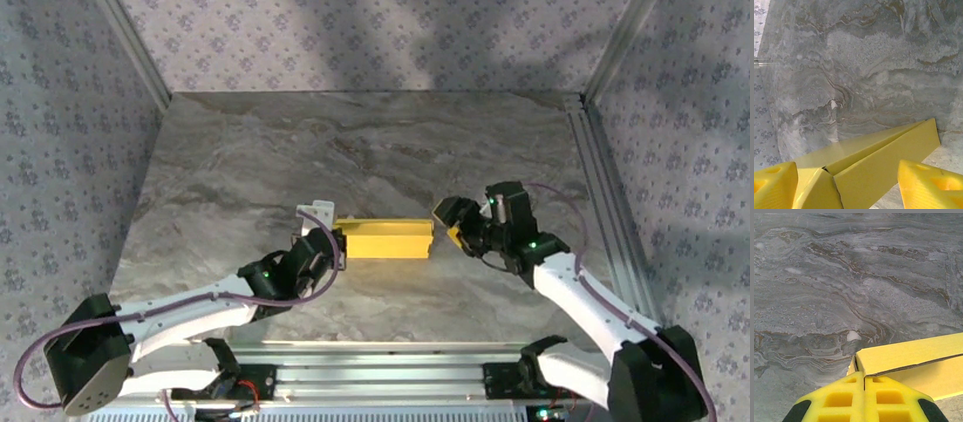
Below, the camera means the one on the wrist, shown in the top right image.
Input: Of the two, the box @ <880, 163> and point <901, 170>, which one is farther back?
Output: the box @ <880, 163>
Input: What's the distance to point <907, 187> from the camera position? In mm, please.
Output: 85 mm
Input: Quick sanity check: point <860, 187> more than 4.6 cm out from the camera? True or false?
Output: true
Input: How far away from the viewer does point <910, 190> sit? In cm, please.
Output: 8.0 cm
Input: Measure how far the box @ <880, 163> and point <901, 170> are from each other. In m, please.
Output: 0.042 m
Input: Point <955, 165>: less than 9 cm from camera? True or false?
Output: false
